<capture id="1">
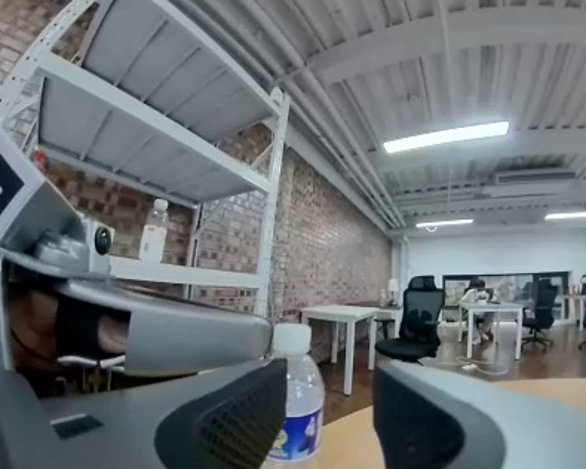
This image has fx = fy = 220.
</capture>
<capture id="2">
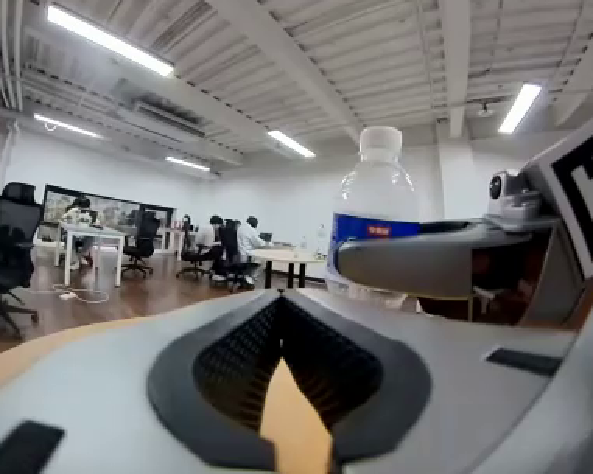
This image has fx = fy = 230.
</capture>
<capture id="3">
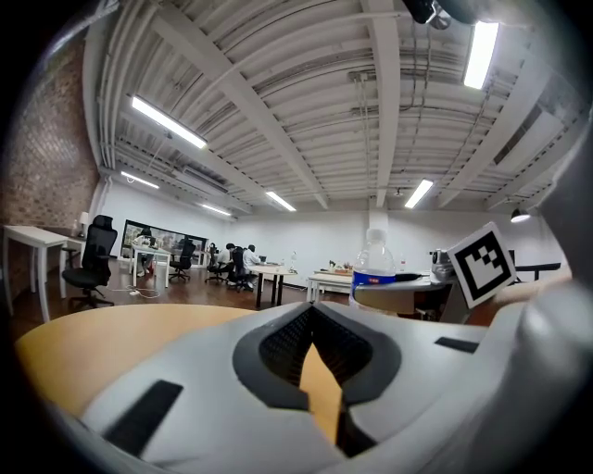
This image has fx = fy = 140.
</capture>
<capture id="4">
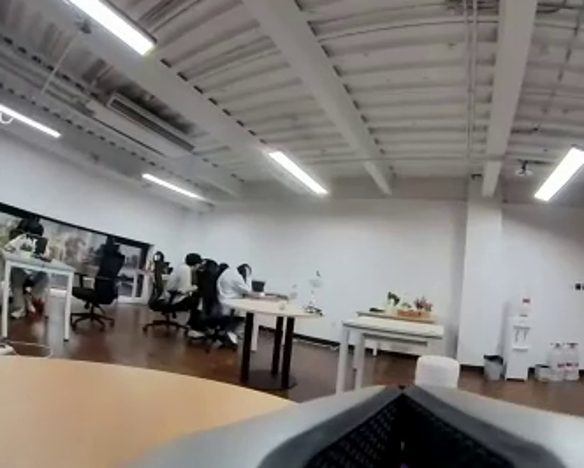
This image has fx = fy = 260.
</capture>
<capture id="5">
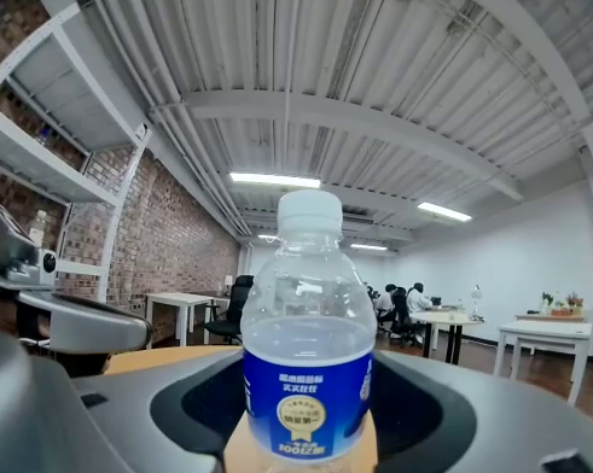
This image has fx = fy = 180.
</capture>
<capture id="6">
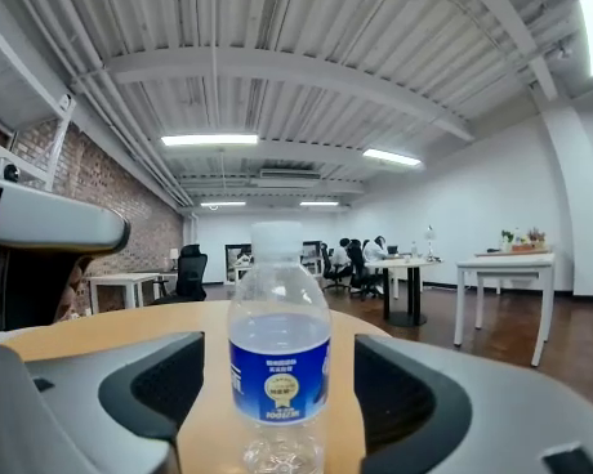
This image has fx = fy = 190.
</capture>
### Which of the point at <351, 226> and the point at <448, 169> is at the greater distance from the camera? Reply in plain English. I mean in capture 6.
Of the point at <351, 226> and the point at <448, 169>, the more remote from the camera is the point at <351, 226>.

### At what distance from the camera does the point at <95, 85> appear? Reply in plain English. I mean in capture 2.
The image puts the point at <95, 85> at a depth of 2.07 metres.

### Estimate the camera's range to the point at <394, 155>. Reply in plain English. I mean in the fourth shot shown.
The distance from the camera to the point at <394, 155> is 3.22 metres.

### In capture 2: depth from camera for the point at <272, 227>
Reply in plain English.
The point at <272, 227> has a depth from the camera of 4.51 metres.

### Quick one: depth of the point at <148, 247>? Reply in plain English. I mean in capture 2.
The z-distance from the camera to the point at <148, 247> is 3.24 metres.

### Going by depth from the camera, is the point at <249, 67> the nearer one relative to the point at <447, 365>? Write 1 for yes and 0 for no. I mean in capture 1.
1

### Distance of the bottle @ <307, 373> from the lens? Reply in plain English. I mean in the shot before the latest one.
The bottle @ <307, 373> appears at a camera distance of 0.06 metres.

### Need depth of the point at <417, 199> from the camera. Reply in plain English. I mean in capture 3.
Looking through the camera, the point at <417, 199> is about 2.29 metres away.

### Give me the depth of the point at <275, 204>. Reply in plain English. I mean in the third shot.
Along the camera's viewing axis, the point at <275, 204> is 4.07 metres out.

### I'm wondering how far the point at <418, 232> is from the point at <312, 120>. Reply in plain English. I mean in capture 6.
The actual distance between the point at <312, 120> and the point at <418, 232> is close to 2.76 metres.

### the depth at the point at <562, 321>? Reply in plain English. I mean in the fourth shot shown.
The point at <562, 321> lies at roughly 2.13 metres from the camera.

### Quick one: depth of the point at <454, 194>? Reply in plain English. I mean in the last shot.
The camera sees the point at <454, 194> at a depth of 2.74 metres.

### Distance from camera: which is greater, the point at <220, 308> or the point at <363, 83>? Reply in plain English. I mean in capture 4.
Depth comparison of the point at <220, 308> and the point at <363, 83>: the farther is the point at <220, 308>.

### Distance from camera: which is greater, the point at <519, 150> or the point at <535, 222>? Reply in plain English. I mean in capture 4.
Comparing the point at <535, 222> and the point at <519, 150>, the more distant object is the point at <535, 222>.

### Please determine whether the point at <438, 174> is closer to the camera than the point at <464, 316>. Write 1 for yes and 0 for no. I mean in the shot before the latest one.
0

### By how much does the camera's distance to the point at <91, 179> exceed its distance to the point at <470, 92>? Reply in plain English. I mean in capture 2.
Measured from the camera, the point at <91, 179> sits behind the point at <470, 92> by 0.86 metres.

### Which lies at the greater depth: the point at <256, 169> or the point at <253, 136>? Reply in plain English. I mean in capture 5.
Of the point at <256, 169> and the point at <253, 136>, the one with the larger depth is the point at <256, 169>.

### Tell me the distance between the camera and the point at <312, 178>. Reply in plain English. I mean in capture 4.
The point at <312, 178> lies at roughly 3.25 metres from the camera.

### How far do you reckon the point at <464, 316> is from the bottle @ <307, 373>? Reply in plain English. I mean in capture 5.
As the crow flies, the point at <464, 316> to the bottle @ <307, 373> is 2.29 metres.

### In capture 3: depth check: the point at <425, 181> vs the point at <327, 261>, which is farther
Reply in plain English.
Of the point at <425, 181> and the point at <327, 261>, the more remote from the camera is the point at <327, 261>.

